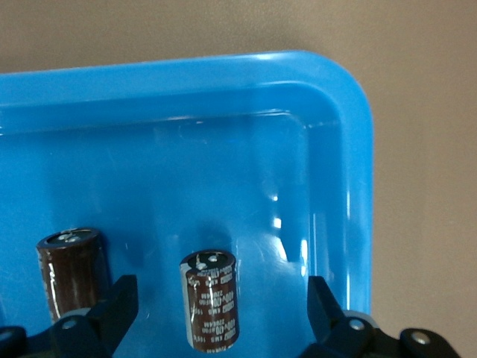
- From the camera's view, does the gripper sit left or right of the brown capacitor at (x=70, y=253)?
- right
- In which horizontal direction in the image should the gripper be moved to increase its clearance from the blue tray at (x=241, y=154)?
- left
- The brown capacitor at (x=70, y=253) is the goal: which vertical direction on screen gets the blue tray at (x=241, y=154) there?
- down
